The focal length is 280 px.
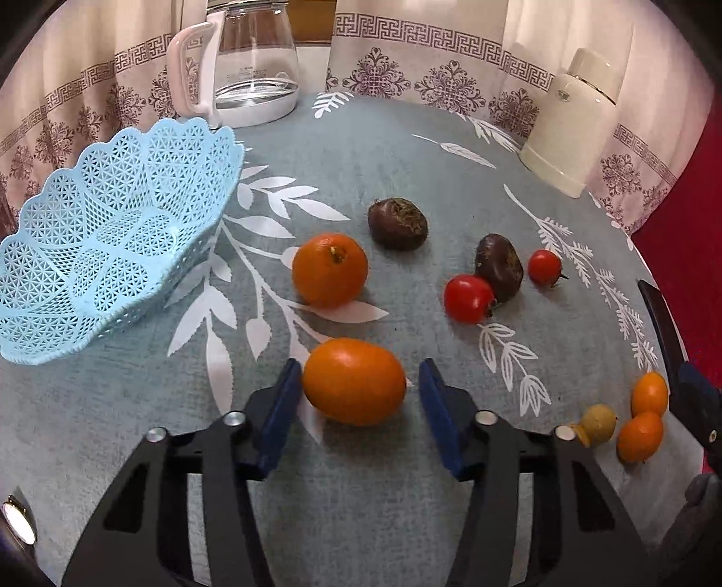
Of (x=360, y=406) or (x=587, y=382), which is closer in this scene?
(x=360, y=406)

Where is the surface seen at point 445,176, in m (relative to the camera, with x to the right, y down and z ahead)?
(0.087, -0.121, 0.253)

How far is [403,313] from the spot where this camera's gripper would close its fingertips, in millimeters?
43

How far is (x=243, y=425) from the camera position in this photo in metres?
0.070

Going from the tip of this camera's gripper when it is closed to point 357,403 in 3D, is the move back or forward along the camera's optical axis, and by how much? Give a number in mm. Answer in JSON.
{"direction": "back", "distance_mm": 34}

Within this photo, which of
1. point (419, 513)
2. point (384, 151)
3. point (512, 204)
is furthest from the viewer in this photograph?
point (384, 151)

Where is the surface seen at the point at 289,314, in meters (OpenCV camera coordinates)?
(-0.036, 0.010, 0.143)

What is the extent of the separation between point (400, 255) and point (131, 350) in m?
0.177

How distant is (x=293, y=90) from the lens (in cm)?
31.6

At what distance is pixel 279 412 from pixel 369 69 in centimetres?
56.9

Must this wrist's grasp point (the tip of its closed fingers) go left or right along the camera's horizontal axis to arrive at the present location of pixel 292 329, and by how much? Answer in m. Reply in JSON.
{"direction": "left", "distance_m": 0.033}

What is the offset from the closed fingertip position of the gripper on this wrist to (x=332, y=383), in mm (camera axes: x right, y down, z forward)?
(-9, -3, -34)

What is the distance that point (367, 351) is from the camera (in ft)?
0.341

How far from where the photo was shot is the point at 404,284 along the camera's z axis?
0.167 m

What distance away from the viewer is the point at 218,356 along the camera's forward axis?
124 mm

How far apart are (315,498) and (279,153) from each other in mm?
277

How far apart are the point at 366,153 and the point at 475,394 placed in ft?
0.795

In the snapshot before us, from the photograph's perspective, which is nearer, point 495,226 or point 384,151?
point 495,226

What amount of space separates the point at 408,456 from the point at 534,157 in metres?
0.438

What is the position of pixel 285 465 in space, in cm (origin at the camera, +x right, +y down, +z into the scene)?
(-3.1, 7.2, 9.9)

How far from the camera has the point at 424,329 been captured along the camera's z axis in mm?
150

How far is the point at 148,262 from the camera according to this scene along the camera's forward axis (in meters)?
0.147

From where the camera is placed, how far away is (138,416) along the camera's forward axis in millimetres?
94

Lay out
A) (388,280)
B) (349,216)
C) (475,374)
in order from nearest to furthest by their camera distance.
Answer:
(475,374) < (388,280) < (349,216)

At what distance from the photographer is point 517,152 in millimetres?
380

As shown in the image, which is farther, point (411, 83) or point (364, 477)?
point (411, 83)

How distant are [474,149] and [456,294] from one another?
0.286 metres
